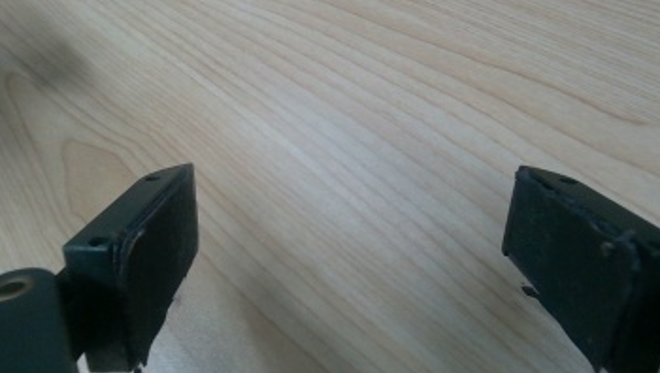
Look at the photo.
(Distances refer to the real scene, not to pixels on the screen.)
how far the spot at (x=300, y=123) from the spot at (x=95, y=193)
Answer: 7.4 cm
Given the spot at (x=266, y=204) and the spot at (x=136, y=106), return the one closer to the camera.
Answer: the spot at (x=266, y=204)
If you measured straight from the spot at (x=61, y=291) to the spot at (x=325, y=172) with a ruler, what would you get?
Answer: 8.5 cm
